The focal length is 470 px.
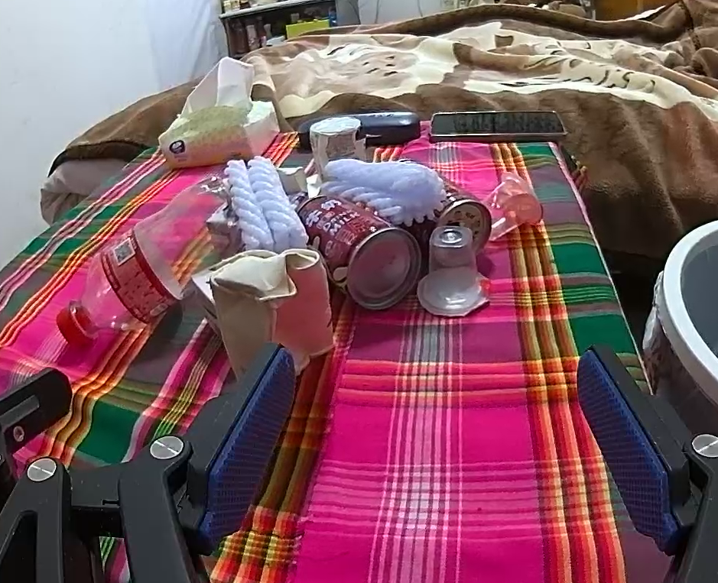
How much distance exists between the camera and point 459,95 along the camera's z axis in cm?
69.4

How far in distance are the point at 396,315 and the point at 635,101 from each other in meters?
0.656

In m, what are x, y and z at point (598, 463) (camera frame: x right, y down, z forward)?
(0.098, 0.077, 0.174)

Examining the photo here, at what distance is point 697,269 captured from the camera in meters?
0.274

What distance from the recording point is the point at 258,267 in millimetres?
185

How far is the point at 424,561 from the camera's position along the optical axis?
0.516 feet

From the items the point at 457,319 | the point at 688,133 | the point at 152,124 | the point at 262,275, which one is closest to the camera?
the point at 262,275

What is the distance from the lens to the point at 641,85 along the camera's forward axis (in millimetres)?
696

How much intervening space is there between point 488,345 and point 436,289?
5.3cm

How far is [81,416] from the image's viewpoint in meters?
0.241

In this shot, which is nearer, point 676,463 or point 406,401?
point 676,463

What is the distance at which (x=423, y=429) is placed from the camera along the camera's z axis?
0.211 metres

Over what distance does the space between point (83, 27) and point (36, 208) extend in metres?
0.701

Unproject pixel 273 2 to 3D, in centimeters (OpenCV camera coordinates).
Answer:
(-54.3, -159.9, 228.0)

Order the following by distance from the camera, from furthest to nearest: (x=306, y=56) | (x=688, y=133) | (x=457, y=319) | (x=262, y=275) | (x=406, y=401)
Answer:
1. (x=306, y=56)
2. (x=688, y=133)
3. (x=457, y=319)
4. (x=406, y=401)
5. (x=262, y=275)

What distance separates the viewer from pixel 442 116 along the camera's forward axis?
0.543m

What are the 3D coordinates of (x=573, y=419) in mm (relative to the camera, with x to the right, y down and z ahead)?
(96, 62, 196)

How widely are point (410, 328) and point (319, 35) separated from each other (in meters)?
1.747

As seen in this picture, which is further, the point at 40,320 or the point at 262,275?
the point at 40,320

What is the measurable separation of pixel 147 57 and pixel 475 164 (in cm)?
193.6

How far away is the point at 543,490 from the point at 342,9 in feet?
8.682

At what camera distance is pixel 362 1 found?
243.5 cm

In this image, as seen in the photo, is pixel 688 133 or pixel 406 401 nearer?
pixel 406 401
